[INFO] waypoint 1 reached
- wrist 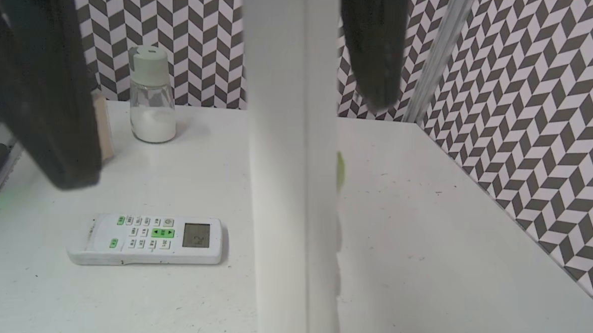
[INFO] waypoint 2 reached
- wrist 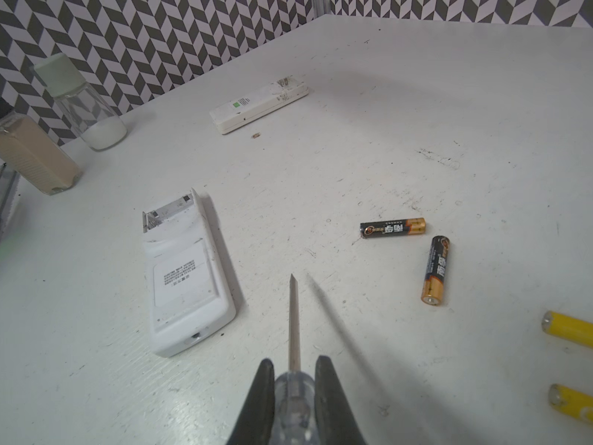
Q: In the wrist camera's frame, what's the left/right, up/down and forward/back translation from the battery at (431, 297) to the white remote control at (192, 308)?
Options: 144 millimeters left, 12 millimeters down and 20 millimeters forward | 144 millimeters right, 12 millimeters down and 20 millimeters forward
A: 144 millimeters left, 12 millimeters down and 20 millimeters forward
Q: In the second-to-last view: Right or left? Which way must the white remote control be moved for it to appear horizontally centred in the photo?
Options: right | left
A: right
